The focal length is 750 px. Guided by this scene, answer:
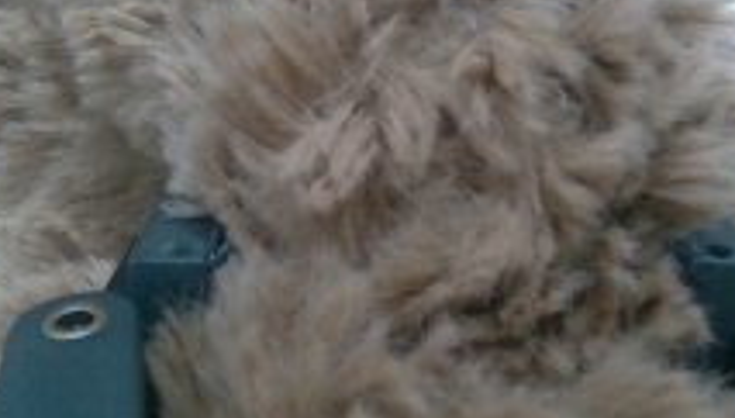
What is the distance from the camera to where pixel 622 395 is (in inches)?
2.77

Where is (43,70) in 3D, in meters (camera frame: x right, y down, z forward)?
(-0.047, -0.020, 0.107)

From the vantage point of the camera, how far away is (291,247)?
0.076 meters

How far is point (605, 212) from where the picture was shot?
76mm

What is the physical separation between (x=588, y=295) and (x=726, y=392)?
0.015 m

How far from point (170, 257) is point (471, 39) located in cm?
3.8

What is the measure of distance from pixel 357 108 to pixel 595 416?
37 mm

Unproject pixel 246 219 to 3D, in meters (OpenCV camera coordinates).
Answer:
(-0.013, 0.001, 0.079)

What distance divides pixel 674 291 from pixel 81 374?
0.183 feet

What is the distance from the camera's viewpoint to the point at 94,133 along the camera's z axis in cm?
9.7

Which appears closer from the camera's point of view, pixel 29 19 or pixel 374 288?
pixel 374 288

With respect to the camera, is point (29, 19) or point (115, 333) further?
point (29, 19)

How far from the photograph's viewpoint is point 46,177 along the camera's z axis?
103 mm

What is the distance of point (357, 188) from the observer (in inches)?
2.96

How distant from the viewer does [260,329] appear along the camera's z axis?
73mm

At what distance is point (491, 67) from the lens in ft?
0.247

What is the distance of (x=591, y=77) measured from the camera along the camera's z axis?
0.076 meters

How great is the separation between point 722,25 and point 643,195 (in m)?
0.019

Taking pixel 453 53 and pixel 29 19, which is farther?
pixel 29 19

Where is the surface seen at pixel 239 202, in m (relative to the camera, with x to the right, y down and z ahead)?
(-0.013, -0.001, 0.079)
